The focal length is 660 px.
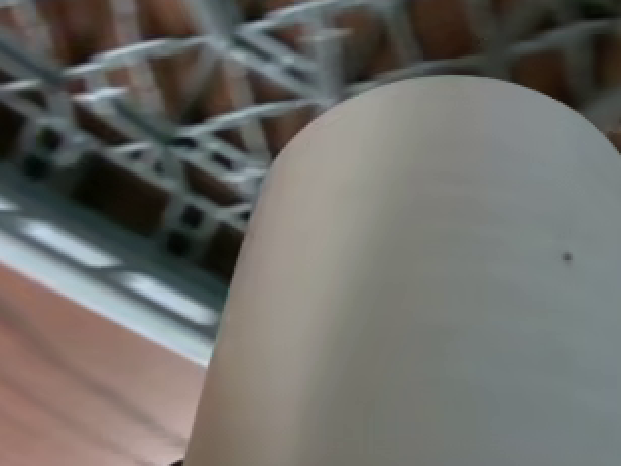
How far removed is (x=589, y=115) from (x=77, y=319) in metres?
0.251

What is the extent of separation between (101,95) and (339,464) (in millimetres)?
264

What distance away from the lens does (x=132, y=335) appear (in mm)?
312

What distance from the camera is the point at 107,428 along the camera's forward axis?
0.310 meters

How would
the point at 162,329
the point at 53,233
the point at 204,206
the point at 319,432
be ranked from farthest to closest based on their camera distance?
the point at 204,206
the point at 53,233
the point at 162,329
the point at 319,432

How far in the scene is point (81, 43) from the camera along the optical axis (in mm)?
307

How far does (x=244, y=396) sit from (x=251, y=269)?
0.021m

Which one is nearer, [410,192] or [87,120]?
[410,192]

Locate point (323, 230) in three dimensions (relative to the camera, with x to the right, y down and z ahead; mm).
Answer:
(2, 0, 85)

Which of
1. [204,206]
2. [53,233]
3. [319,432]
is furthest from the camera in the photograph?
[204,206]

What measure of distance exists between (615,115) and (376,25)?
4.67 inches

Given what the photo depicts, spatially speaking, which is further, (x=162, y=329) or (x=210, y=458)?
(x=162, y=329)

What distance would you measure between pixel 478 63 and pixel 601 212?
22.8 cm

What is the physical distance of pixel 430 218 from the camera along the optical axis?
0.259ft

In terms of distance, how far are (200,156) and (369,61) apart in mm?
86

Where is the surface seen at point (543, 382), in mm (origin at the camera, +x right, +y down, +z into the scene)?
(25, 16, 66)

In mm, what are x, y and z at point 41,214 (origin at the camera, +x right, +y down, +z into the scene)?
(-96, -6, 261)

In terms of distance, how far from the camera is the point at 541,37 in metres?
0.294

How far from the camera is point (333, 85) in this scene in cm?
29.3

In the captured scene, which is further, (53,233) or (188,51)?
(188,51)

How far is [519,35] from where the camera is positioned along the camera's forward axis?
296 mm

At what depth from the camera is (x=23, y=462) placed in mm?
312

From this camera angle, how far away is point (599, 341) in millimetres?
71
